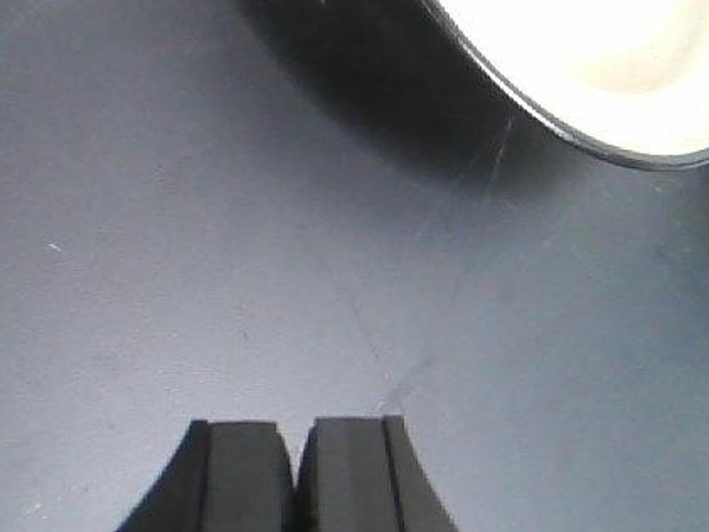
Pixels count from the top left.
In camera coordinates, point x=68, y=58 has a depth of 21.3 cm.
In camera coordinates, point x=590, y=521 has a depth of 28.7 cm.
In camera coordinates, point x=221, y=310 has a depth of 22.4 cm.
In camera coordinates, point x=213, y=69 has a depth of 23.9 cm.
